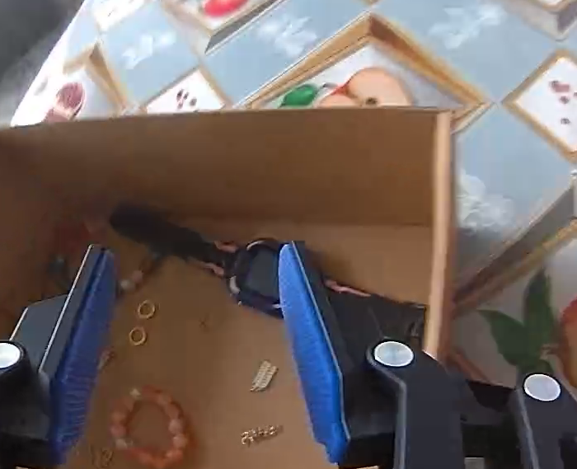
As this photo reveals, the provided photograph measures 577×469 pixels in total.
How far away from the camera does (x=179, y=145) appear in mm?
302

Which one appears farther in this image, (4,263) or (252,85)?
(252,85)

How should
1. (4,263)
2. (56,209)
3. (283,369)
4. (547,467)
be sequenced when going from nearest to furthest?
(547,467), (283,369), (4,263), (56,209)

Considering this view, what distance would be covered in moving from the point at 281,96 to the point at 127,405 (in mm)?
262

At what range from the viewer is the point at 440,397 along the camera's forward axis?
7.5cm

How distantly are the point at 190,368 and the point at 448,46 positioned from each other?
30.1 centimetres

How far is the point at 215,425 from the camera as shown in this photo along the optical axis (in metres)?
0.305

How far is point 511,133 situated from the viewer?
12.50 inches

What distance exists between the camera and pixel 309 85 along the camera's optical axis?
39.3 cm

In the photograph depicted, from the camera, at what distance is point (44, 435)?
0.214ft

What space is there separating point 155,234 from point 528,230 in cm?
25.7

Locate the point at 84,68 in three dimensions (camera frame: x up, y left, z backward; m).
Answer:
(0.180, 0.224, -0.503)

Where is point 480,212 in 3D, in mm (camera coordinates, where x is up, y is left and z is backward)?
(10, -122, -307)

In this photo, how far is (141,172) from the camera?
1.105 feet

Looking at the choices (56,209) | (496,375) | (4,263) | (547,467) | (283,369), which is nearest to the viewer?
(547,467)

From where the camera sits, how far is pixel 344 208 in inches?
12.64

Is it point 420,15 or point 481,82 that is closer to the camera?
point 481,82

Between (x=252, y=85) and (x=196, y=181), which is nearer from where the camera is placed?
(x=196, y=181)

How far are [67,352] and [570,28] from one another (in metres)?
0.401

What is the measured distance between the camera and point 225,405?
1.011 feet

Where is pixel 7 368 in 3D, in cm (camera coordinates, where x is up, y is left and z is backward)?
(-2.3, 4.3, -7.0)

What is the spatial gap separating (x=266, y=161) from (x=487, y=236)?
0.145 m

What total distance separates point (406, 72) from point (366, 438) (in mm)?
339
